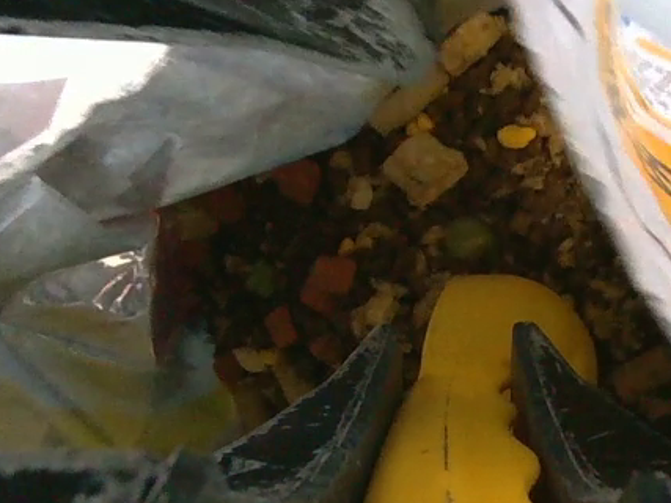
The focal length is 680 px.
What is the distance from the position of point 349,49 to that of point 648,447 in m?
0.07

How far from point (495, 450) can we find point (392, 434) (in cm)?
1.9

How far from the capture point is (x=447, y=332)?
0.14m

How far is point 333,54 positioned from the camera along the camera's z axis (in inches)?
4.26

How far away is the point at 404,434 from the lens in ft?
0.32

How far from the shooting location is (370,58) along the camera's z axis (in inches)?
4.31

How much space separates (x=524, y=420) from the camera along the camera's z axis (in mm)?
104

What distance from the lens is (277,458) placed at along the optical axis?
3.25 inches

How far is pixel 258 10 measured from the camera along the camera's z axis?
0.10 metres

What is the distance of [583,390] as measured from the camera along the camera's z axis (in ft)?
0.33

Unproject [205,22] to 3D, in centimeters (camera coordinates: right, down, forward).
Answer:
(-1.8, -3.3, 10.3)

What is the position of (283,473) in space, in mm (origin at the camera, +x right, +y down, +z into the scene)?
(-6, 25, 79)
